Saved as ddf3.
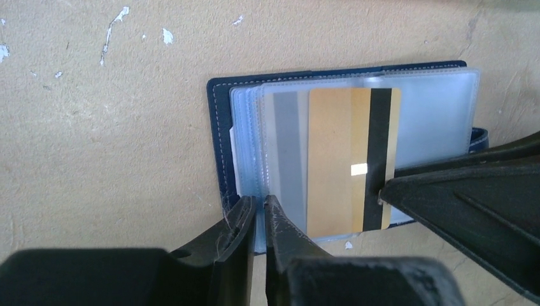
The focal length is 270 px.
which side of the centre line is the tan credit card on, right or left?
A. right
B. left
A. right

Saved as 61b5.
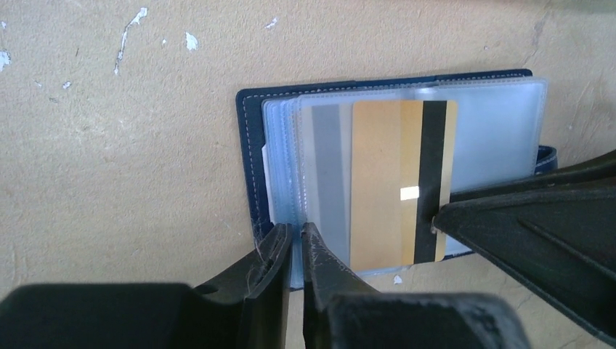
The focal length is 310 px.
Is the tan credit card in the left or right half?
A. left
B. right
B. right

